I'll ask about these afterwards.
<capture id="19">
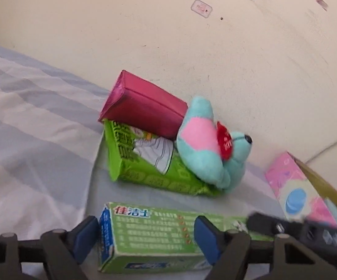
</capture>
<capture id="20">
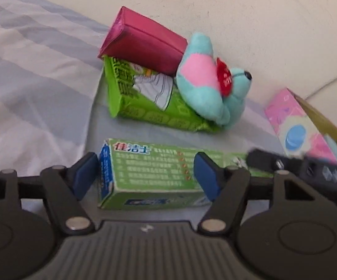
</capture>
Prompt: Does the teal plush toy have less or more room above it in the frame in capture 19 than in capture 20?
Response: more

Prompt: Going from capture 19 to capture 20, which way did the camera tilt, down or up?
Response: down

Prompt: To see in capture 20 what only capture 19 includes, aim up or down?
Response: up

